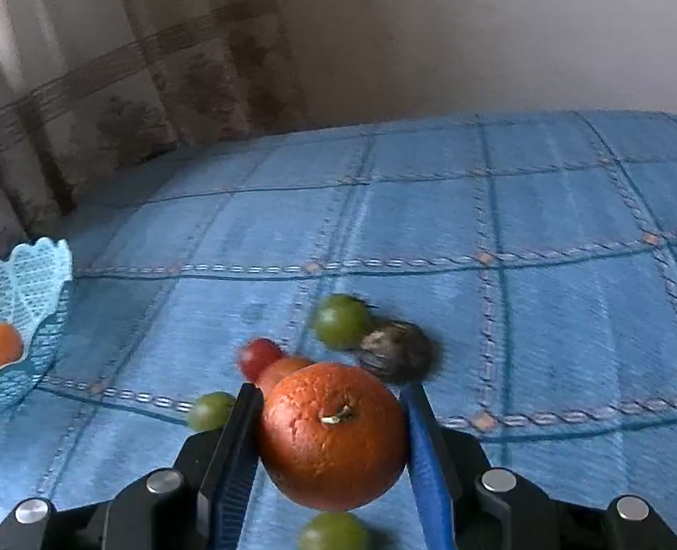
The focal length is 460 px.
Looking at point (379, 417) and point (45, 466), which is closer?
point (379, 417)

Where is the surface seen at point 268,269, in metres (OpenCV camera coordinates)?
(-0.054, -0.004, 0.349)

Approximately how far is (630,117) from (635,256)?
27.5cm

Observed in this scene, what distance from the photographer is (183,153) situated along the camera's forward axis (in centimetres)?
62.1

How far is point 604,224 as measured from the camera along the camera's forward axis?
0.973 feet

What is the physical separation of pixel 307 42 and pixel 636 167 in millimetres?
958

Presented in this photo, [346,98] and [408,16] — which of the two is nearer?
[408,16]

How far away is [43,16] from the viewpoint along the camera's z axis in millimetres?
445

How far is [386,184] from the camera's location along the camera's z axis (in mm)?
412

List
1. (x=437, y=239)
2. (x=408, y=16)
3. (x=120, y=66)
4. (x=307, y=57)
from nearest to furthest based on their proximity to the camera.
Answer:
(x=437, y=239)
(x=120, y=66)
(x=408, y=16)
(x=307, y=57)

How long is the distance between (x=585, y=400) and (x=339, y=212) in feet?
0.83

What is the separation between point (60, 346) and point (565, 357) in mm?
371

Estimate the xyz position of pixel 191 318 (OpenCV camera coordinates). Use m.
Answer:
(-0.108, 0.032, 0.321)

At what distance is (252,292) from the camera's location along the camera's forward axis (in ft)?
1.09

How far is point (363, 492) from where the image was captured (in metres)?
0.10

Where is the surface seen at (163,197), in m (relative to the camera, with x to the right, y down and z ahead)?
(-0.203, -0.091, 0.495)

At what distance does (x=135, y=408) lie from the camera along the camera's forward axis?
0.26 metres

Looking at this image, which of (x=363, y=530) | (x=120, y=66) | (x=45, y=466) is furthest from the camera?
(x=120, y=66)

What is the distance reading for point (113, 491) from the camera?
21.7cm

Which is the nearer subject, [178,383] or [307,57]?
[178,383]

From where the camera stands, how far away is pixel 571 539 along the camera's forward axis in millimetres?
64

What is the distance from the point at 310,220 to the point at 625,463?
0.30 m

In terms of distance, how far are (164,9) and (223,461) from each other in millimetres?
821
